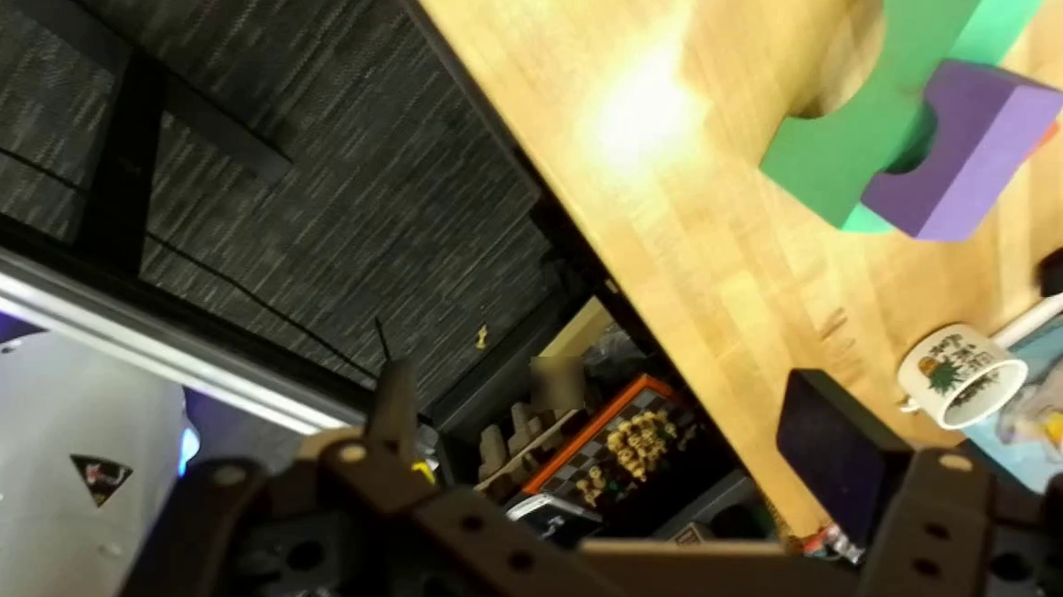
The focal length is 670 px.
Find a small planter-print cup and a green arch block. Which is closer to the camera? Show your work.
Small planter-print cup: pixel (958, 374), depth ≈ 58.1 cm
Green arch block: pixel (907, 87), depth ≈ 33.4 cm
Compare the depths: 33.4 < 58.1
Answer: green arch block
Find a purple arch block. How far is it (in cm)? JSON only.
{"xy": [976, 160], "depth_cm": 30.8}
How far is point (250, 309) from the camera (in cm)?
157.7
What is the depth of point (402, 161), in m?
1.479
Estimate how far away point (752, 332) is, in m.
0.520
